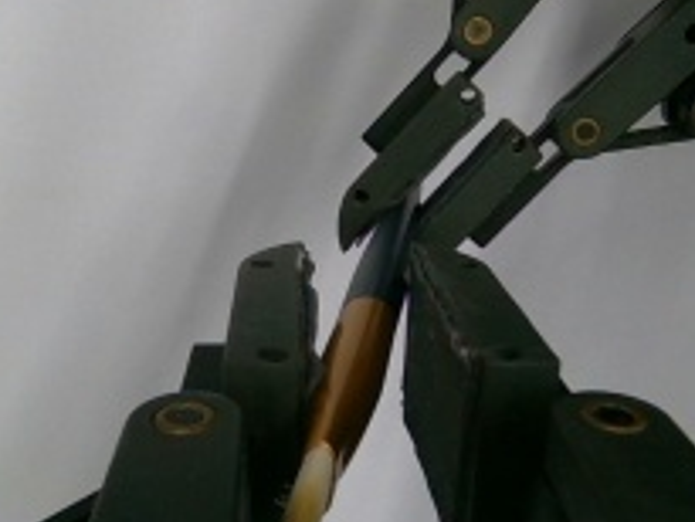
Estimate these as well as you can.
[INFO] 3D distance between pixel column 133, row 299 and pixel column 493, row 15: 13.4 centimeters
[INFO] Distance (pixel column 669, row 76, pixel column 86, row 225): 16.1 centimeters
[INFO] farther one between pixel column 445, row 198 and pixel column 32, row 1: pixel column 32, row 1
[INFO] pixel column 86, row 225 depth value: 21.9 centimeters
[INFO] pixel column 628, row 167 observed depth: 25.4 centimeters
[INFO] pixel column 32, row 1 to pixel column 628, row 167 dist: 20.1 centimeters
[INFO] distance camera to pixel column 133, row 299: 21.7 centimeters
